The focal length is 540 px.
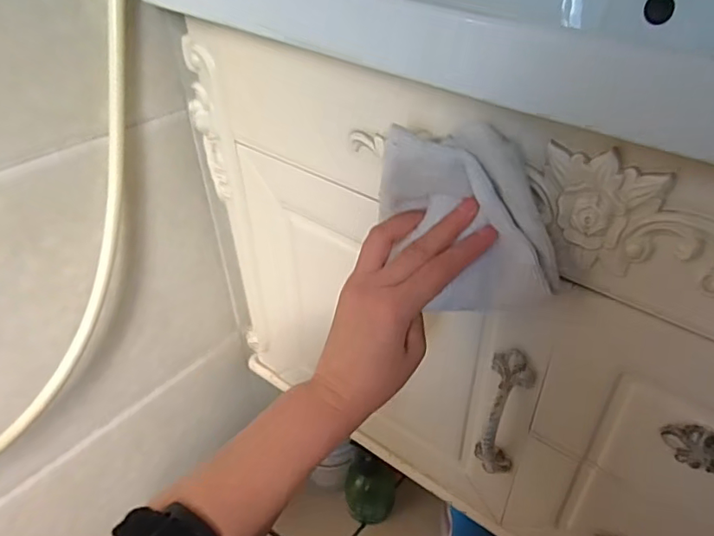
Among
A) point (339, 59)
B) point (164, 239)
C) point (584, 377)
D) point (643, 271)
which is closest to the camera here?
point (643, 271)

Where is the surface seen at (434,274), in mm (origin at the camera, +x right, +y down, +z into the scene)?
(51, 5, 336)

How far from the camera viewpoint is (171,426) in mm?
724

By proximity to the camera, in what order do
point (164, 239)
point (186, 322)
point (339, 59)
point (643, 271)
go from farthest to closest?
1. point (186, 322)
2. point (164, 239)
3. point (339, 59)
4. point (643, 271)

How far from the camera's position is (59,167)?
19.37 inches

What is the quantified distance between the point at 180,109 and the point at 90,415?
345 millimetres

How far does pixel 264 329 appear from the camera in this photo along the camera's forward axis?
691mm

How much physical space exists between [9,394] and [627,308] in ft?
1.79

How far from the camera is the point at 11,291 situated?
0.50 metres

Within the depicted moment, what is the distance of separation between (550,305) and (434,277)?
9.3cm

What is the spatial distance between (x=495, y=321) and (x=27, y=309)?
1.368 feet

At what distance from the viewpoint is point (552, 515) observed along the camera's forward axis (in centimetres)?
47.8

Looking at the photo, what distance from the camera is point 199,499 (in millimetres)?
289

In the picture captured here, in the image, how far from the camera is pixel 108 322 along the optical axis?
1.905ft

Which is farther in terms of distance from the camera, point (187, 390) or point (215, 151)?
point (187, 390)

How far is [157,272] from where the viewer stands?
60.1 centimetres

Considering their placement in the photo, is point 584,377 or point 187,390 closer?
point 584,377

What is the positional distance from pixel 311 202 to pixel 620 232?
308mm

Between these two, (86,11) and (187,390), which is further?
(187,390)

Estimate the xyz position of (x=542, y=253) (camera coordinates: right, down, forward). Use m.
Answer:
(0.112, -0.009, 0.312)

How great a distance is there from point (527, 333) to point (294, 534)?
2.422 ft

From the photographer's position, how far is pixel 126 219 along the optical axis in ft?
1.83

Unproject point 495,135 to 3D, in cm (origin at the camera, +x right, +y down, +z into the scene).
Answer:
(7.9, -7.4, 30.1)
